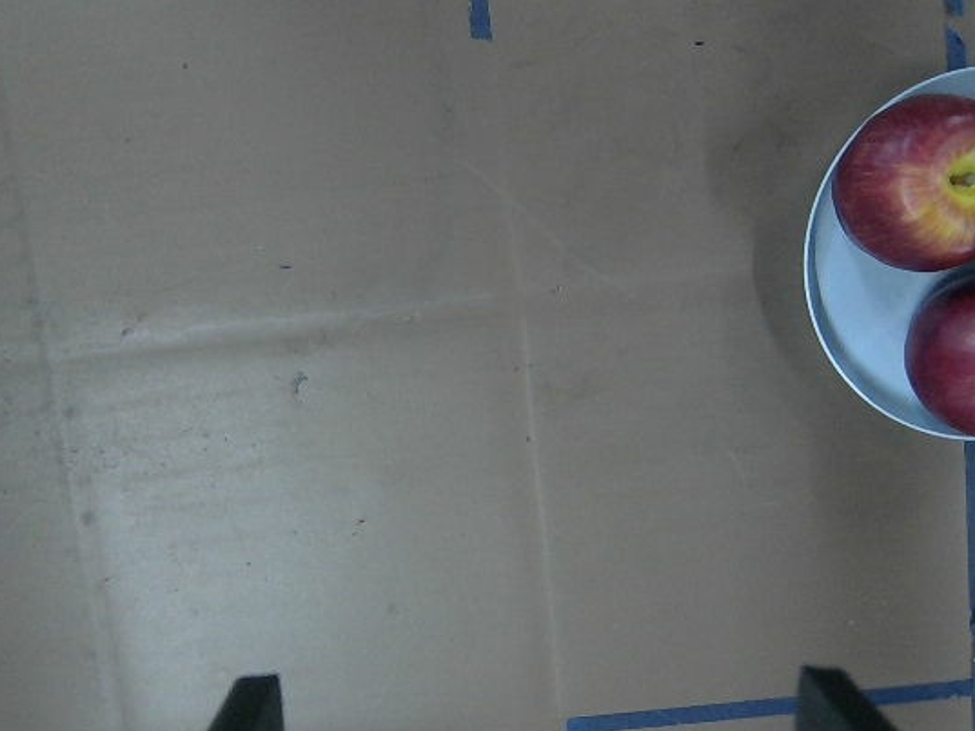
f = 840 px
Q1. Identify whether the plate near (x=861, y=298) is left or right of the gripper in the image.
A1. Right.

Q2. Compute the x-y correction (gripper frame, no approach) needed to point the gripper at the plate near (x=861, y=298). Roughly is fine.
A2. Right by 7 in and up by 3 in.

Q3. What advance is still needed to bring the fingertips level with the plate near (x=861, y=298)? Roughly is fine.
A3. 11 in.

